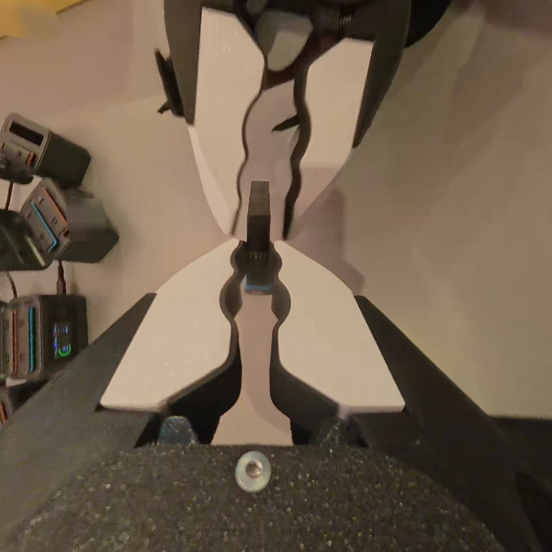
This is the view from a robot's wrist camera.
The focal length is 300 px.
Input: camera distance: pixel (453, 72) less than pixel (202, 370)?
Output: No
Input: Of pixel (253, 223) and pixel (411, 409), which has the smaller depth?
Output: pixel (411, 409)
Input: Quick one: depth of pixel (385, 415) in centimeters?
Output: 6.5
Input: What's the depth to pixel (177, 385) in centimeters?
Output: 6.6
